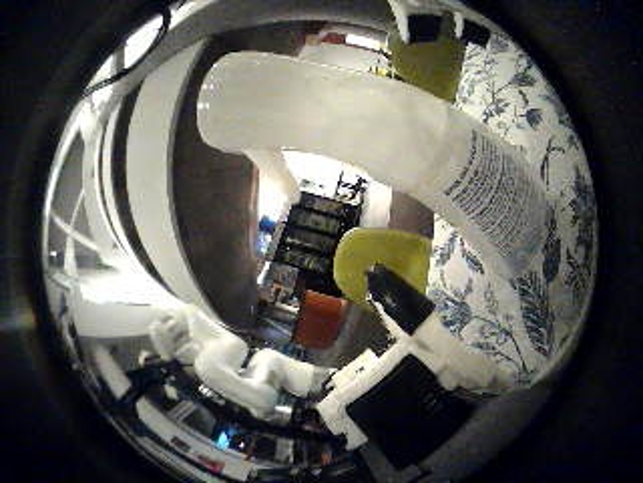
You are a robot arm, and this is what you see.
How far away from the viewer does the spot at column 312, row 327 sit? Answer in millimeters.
2626mm
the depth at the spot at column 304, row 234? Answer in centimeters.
385.4cm
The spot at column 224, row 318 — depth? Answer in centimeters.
266.9cm
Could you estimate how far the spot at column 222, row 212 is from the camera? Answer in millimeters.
2035mm
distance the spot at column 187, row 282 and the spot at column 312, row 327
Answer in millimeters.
2273mm
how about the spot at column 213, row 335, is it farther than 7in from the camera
yes
